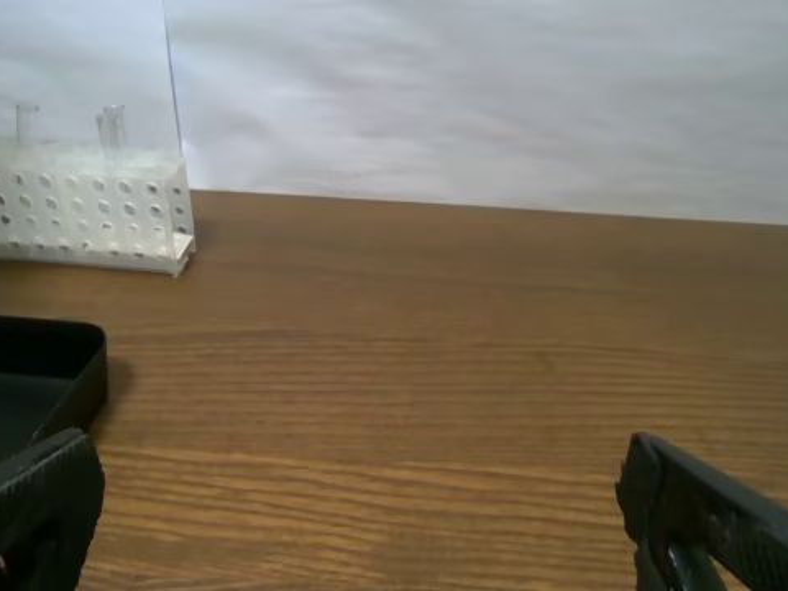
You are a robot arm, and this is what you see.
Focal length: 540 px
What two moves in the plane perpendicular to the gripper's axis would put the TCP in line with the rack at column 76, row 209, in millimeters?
To line the gripper up with the rack at column 76, row 209 in its own frame, it should move 239 millimeters to the left and 69 millimeters down.

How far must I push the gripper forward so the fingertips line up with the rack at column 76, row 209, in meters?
About 0.346 meters.

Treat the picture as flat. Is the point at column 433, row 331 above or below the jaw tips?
In the picture, the point at column 433, row 331 is above the jaw tips.

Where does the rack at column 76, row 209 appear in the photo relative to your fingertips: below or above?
The rack at column 76, row 209 appears above the fingertips in the photo.

